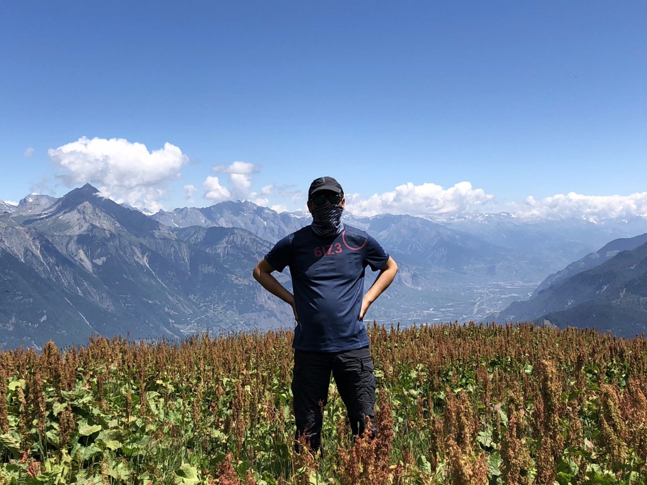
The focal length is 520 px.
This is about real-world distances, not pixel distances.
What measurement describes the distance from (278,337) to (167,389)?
6.81 metres

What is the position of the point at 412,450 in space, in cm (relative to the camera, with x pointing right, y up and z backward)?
(99, -244, -658)

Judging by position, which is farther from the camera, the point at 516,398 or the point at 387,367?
the point at 387,367

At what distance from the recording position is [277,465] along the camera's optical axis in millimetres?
6560

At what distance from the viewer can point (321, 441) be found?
611 centimetres

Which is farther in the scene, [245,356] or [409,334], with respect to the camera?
[409,334]

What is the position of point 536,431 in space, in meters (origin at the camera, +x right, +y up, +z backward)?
(2.39, -2.16, -6.62)

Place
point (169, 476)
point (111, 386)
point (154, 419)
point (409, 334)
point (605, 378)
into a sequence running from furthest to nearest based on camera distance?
point (409, 334), point (605, 378), point (111, 386), point (154, 419), point (169, 476)

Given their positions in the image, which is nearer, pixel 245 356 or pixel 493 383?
pixel 493 383

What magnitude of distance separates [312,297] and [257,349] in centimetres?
867

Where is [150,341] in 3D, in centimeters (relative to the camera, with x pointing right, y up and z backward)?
(-537, -309, -1580)

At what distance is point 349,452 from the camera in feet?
10.3

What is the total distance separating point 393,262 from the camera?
6507 mm

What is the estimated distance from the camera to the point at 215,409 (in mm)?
9449

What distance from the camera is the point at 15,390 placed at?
8.38m

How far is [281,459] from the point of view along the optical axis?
6.48 metres

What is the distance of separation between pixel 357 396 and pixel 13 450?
406cm

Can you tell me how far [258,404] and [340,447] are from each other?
420 cm

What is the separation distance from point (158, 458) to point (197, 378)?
419 centimetres

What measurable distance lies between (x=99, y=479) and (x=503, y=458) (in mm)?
3431

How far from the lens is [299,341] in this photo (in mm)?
5945

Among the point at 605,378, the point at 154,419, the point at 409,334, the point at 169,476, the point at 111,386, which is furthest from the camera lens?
the point at 409,334

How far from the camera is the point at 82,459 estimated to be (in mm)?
6058
